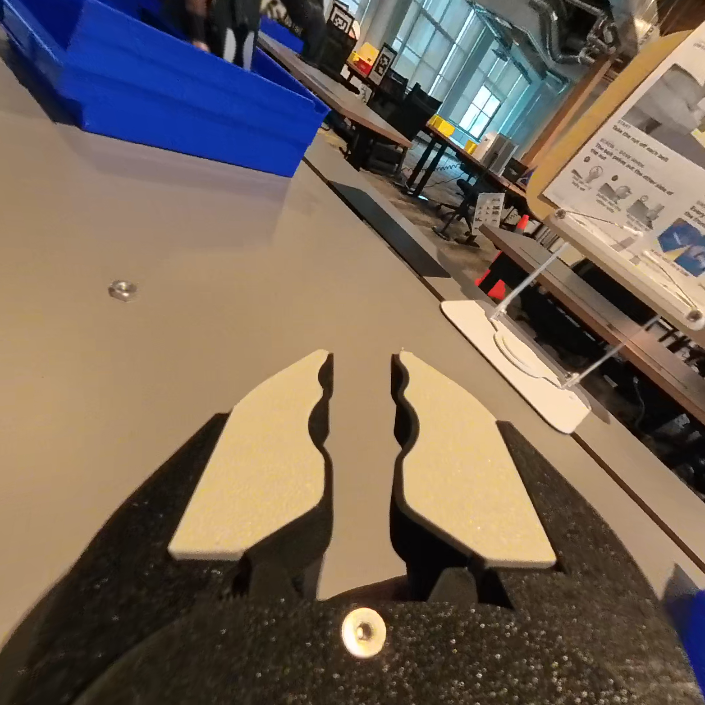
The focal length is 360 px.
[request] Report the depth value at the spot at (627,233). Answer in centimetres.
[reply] About 44.2 centimetres
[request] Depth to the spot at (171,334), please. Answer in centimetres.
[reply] About 23.6 centimetres
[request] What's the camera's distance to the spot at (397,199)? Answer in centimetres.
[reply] About 437.0 centimetres
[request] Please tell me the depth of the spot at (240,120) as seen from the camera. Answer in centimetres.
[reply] About 44.0 centimetres
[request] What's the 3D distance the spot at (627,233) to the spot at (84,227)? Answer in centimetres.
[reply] About 55.3 centimetres
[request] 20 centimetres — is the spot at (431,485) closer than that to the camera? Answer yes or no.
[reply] Yes
